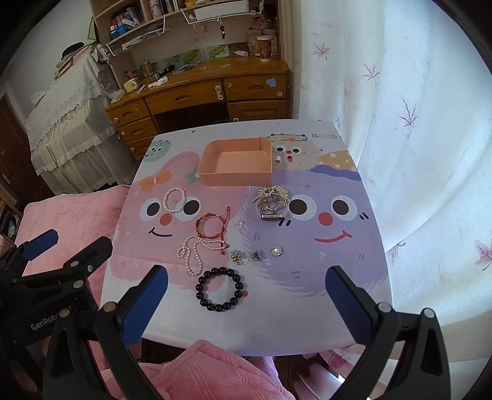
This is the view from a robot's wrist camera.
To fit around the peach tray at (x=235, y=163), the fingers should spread 18.8 cm.
